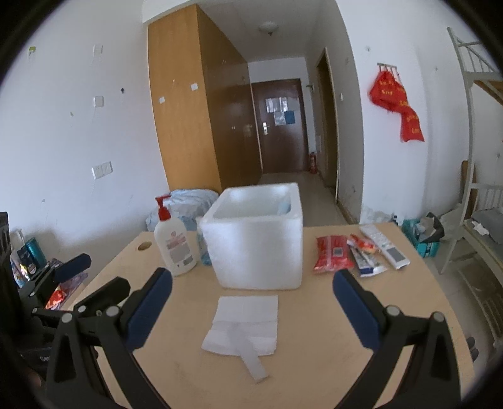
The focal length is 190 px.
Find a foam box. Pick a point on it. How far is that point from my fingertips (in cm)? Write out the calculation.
Where the fingertips would meet: at (253, 267), depth ≈ 12.9 cm
Foam box: at (254, 243), depth ≈ 31.7 cm
Ahead = object depth - fingertip depth = 31.7 - 12.9 = 18.8 cm
Right of the fingertips ≈ 0.2 cm
Down from the fingertips ≈ 1.2 cm
Total distance = √(ahead² + right² + down²) = √(18.8² + 0.2² + 1.2²) = 18.8 cm
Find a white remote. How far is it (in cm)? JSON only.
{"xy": [392, 253], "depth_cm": 35.8}
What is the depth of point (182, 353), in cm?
24.6
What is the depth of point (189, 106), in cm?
146.5
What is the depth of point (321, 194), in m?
2.748
